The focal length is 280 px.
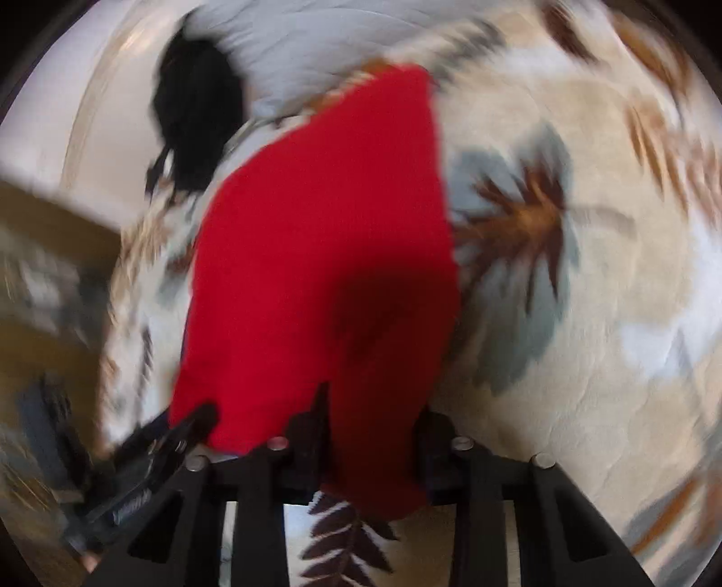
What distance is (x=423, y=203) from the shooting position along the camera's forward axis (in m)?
0.133

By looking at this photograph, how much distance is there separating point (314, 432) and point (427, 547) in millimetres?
80

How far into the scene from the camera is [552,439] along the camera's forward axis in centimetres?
8.3

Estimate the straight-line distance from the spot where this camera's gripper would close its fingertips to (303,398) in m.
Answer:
0.033

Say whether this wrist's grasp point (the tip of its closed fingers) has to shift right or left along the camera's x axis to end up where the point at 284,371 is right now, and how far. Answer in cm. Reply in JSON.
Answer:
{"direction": "left", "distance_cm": 4.4}

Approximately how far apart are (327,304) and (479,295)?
72 millimetres

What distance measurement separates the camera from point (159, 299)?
0.350 m

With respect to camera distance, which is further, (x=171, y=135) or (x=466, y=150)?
(x=171, y=135)

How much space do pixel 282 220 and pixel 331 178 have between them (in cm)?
4.0

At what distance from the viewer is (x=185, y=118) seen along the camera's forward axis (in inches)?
13.84

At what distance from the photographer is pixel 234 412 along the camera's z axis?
5.91 inches

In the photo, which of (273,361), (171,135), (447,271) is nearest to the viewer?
(447,271)

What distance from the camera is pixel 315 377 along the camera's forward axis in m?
0.133

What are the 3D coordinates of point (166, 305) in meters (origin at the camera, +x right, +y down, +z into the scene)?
(-0.286, -0.015, 0.323)

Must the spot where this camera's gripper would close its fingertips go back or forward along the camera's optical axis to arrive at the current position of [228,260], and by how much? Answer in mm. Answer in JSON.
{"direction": "forward", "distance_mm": 41}

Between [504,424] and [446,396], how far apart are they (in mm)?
29

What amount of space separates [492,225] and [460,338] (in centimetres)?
6.2

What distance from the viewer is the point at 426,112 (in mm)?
146

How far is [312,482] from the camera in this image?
0.068 metres

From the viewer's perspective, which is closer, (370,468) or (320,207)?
(370,468)

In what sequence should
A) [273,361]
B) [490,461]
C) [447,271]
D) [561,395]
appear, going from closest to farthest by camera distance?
[490,461]
[561,395]
[447,271]
[273,361]

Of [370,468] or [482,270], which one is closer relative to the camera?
[370,468]

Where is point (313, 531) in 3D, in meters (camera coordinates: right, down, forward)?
(-0.029, 0.119, 0.118)

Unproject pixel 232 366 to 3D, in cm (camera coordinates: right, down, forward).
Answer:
(-8.4, 3.1, 15.9)

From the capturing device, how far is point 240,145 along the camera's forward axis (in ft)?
1.276

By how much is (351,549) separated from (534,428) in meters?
0.107

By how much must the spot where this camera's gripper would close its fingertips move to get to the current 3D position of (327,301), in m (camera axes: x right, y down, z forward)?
(-0.020, -0.044, 0.007)
